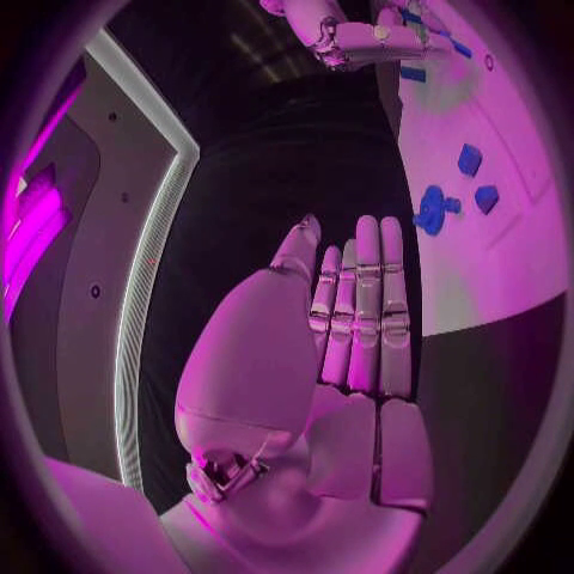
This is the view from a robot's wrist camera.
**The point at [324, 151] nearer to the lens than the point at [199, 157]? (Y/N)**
Y

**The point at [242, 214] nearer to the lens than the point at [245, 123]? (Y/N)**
Y

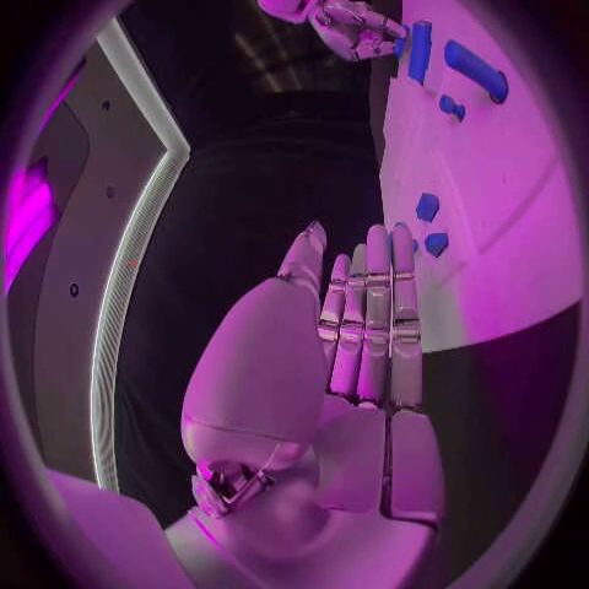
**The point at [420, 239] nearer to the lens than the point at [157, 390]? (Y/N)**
Y

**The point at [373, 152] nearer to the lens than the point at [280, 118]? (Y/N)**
Y

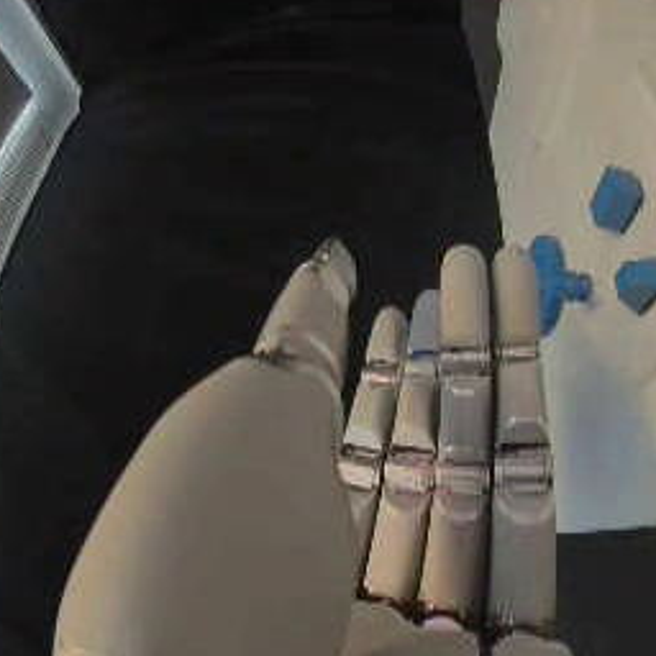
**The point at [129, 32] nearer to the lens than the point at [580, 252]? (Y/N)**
N

